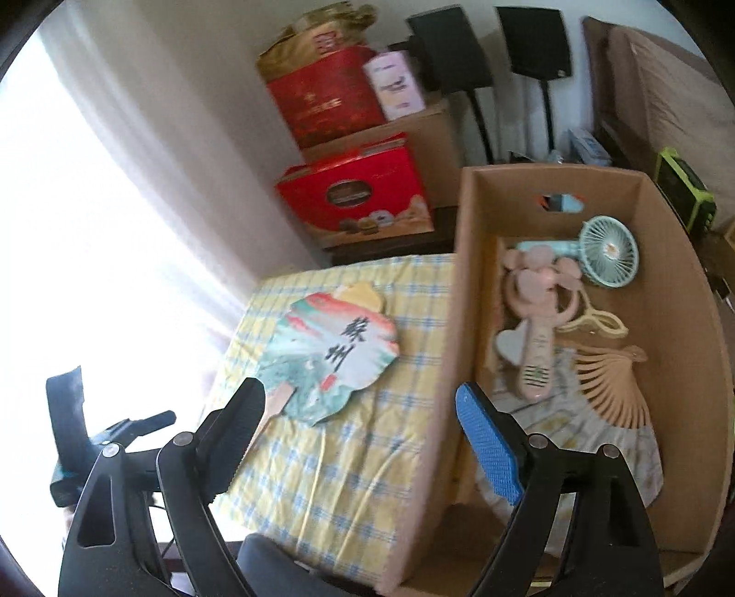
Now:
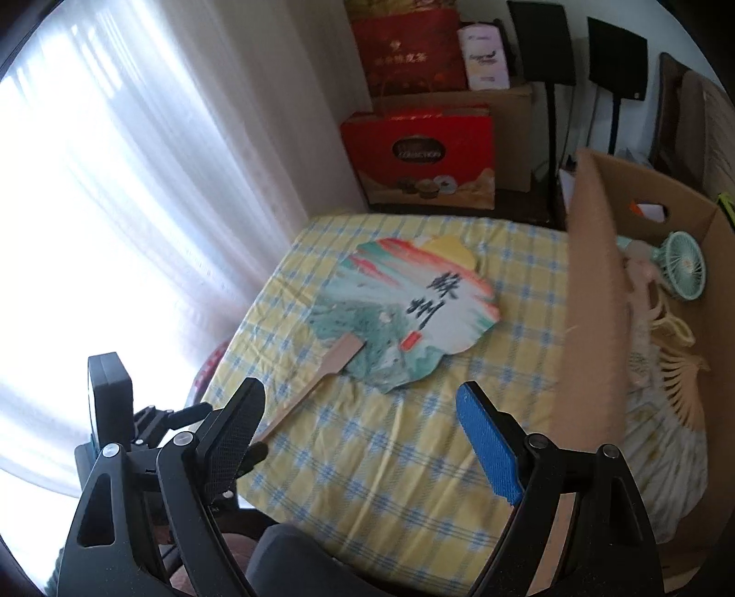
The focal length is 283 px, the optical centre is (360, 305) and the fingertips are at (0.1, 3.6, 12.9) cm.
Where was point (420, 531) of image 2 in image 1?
[347, 533]
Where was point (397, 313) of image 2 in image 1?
[318, 360]
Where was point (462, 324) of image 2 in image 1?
[368, 363]
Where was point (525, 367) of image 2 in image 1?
[426, 392]
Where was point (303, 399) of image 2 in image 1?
[259, 437]
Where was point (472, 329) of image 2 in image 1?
[375, 366]
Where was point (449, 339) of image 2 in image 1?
[357, 377]
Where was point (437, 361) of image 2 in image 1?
[347, 396]
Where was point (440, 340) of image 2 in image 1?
[350, 378]
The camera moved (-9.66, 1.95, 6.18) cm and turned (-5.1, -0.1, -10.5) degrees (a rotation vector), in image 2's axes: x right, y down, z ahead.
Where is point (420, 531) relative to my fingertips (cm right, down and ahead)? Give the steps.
In image 1: (347, 533)
Lens distortion: too large to triangulate
Depth by eye ≈ 16.5 cm
Right of the camera ≈ 4.7 cm
Down from the camera ≈ 17.6 cm
From the fingertips = (right, down, depth) - fingertips = (4.7, 17.6, 16.5) - (0.1, 3.6, 12.9) = (4.6, 14.0, 3.6) cm
Between the fingers? no
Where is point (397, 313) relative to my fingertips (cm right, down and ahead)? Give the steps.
In image 1: (318, 360)
Lens distortion: small
Corrected for the turn = (318, 360) rotated by (5.1, 0.1, 10.5) degrees = (312, 326)
Shift in x = 312 - 397 = -85 px
Pixels from centre = 312 - 360 = -48 px
Depth = (focal length * move right - pixels from centre * move ahead) / shift = (283 * (-9.66) - (-48) * 6.18) / (-85) = (-2733.78 - (-296.64)) / (-85) = -2437.14 / (-85) = 28.7 cm
Right of the camera = (x - centre x) * depth / focal length = (397 - 360) * 28.7 / 283 = 3.8 cm
Down from the camera = (y - centre y) * depth / focal length = (313 - 305) * 28.7 / 283 = 0.8 cm
From the fingertips = (right, down, depth) - fingertips = (3.8, 0.8, 28.7) - (0.1, 3.6, 12.9) = (3.7, -2.8, 15.8) cm
Between the fingers? no
